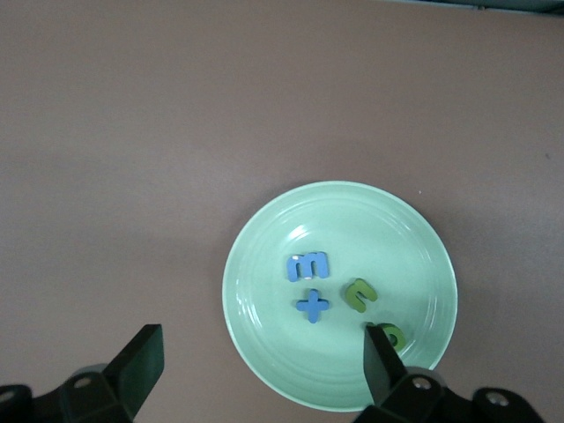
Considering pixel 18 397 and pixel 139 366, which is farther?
pixel 139 366

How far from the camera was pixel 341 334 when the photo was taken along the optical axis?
1.031 ft

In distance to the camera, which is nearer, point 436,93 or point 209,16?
point 436,93

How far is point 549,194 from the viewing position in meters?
0.292

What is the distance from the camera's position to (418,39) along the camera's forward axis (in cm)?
30.4

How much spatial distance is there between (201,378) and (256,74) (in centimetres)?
30.1

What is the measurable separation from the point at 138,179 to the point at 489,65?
0.342m

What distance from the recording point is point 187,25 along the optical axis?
1.091 feet

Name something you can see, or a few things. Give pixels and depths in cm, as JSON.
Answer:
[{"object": "green plate", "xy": [370, 229], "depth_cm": 30.6}]

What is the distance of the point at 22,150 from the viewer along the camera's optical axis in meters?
0.357

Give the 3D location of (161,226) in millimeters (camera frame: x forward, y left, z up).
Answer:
(339, 122, -11)

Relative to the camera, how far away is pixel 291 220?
0.312 meters

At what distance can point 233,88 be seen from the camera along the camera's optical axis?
327 millimetres

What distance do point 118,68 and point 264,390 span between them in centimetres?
35.1

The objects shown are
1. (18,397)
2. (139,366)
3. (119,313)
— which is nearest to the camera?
(18,397)

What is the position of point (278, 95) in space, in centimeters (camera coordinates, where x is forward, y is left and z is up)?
(32.2, 0.6, 11.3)

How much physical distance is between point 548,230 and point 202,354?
1.104ft

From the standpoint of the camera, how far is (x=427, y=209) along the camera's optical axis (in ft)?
1.003
